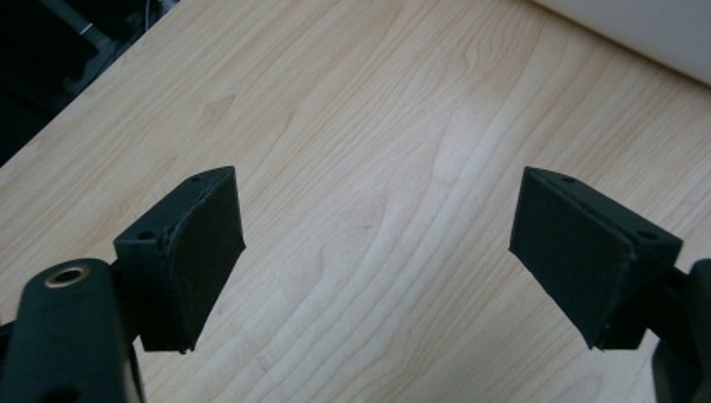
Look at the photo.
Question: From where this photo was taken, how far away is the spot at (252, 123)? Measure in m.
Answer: 0.272

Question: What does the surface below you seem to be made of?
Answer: It seems to be made of light wood or a wood-effect laminate, with visible grain.

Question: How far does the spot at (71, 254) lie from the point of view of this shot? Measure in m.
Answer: 0.282

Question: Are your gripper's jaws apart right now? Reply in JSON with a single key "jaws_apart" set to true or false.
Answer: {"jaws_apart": true}

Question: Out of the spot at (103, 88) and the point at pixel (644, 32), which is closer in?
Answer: point at pixel (644, 32)

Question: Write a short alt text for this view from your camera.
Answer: Two black gripper fingers over a light surface, with part of a white object at the top right.

